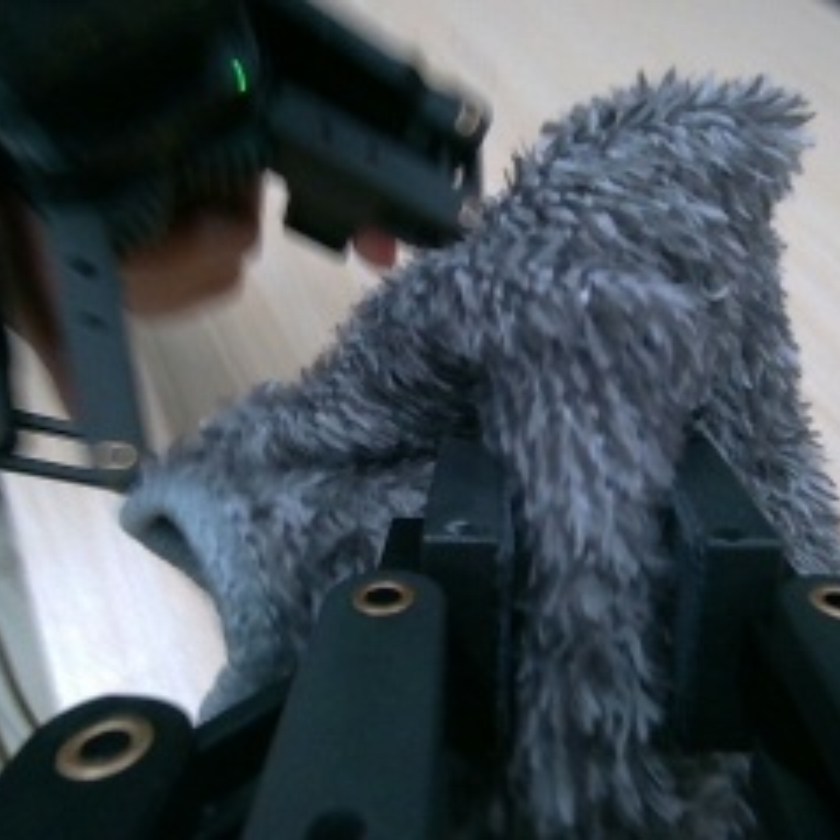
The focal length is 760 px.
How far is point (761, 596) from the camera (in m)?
0.071
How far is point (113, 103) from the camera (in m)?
0.140
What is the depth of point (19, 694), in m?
0.292
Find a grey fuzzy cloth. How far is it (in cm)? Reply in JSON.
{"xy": [582, 334], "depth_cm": 8.0}
